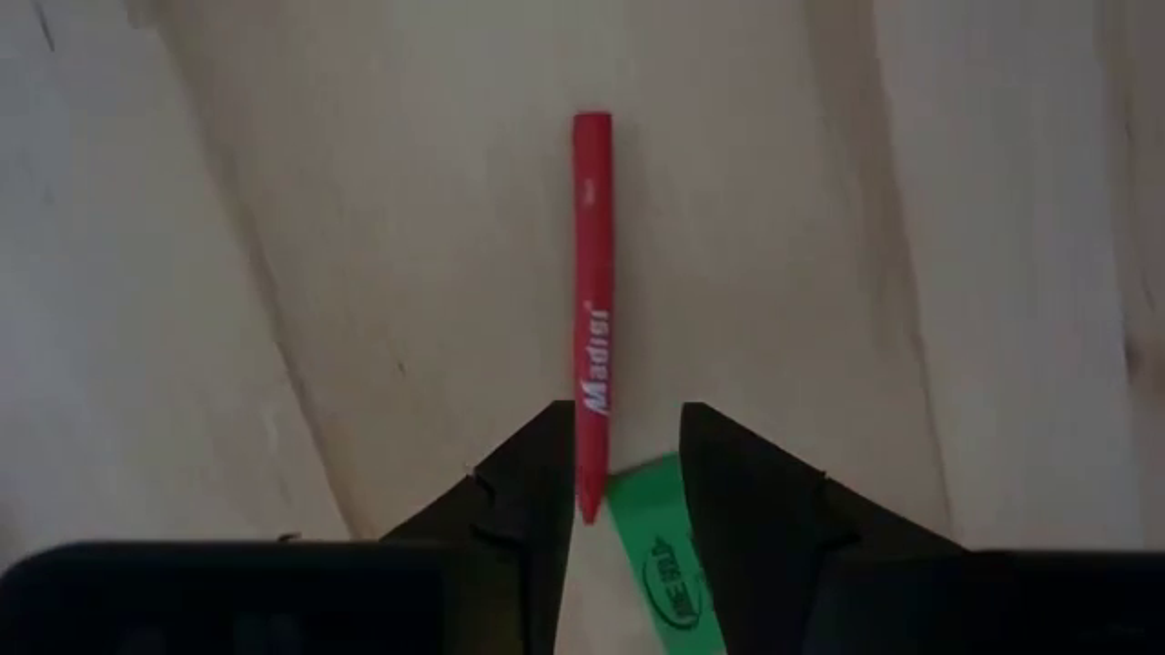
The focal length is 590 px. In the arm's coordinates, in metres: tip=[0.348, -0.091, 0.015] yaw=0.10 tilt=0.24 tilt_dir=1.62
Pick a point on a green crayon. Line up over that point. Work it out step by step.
Green crayon: pixel (659, 554)
Spot straight below the gripper: (629, 403)
Error right in the image ~ 0.007 m
Error up in the image ~ -0.037 m
Image right, in the arm's axes = (cos(yaw), sin(yaw)) = (cos(0.10), sin(0.10)) = (0.995, 0.100)
Image up, in the arm's axes = (-sin(yaw), cos(yaw)) = (-0.100, 0.995)
Move = error right * image right + error up * image up = 0.007 * (0.995, 0.100) + (-0.037) * (-0.100, 0.995) = (0.011, -0.036) m
Target = tip + move = (0.348, -0.091) + (0.011, -0.036) = (0.359, -0.127) m
Distance to move = sqrt(0.011**2 + (-0.036)**2) = 0.038 m
Lined up before moving (within 0.02 m)? 0.038 >= 0.02, so no
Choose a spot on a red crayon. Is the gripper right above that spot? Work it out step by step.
Red crayon: pixel (592, 310)
Spot straight below the gripper: (629, 403)
Error right in the image ~ -0.009 m
Error up in the image ~ 0.022 m
Image right, in the arm's axes = (cos(yaw), sin(yaw)) = (cos(0.10), sin(0.10)) = (0.995, 0.100)
Image up, in the arm's axes = (-sin(yaw), cos(yaw)) = (-0.100, 0.995)
Move = error right * image right + error up * image up = -0.009 * (0.995, 0.100) + 0.022 * (-0.100, 0.995) = (-0.011, 0.021) m
Target = tip + move = (0.348, -0.091) + (-0.011, 0.021) = (0.337, -0.070) m
Distance to move = sqrt((-0.011)**2 + 0.021**2) = 0.024 m
Lined up (within 0.02 m)? 0.024 >= 0.02, so no
